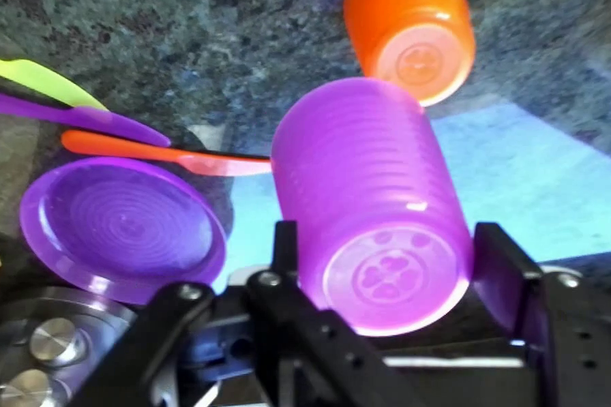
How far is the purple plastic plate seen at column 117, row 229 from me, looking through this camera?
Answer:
Roughly 471 millimetres.
